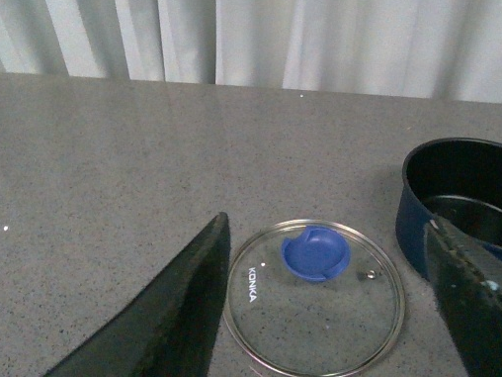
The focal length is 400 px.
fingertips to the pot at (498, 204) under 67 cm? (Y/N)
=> Y
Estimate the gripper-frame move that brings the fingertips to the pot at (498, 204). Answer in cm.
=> 23.3 cm right, 21.6 cm down and 28.0 cm forward
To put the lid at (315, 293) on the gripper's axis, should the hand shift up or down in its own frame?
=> down
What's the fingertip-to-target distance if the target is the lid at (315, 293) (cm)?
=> 28.3 cm
